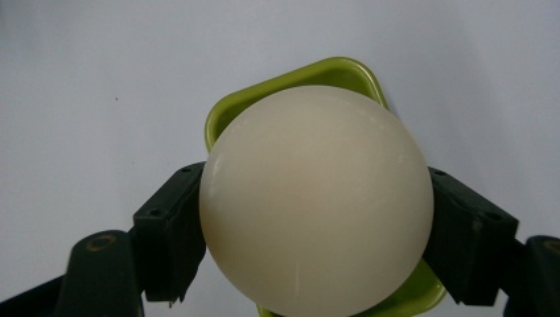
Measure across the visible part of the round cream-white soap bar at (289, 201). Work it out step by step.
Actual size ≈ 6.4 cm
Edge pixels: (200, 201), (432, 201)
Size in the image = 432 - 200 = 232 px
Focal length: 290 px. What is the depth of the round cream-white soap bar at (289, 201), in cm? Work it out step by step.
Distance = focal length × actual size / size in the image = 290 × 6.4 / 232 = 8.0 cm
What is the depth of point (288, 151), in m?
0.075
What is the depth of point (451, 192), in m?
0.077
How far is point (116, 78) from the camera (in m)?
0.197
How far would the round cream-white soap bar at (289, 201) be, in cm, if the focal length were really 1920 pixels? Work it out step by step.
Distance = focal length × actual size / size in the image = 1920 × 6.4 / 232 = 53.0 cm
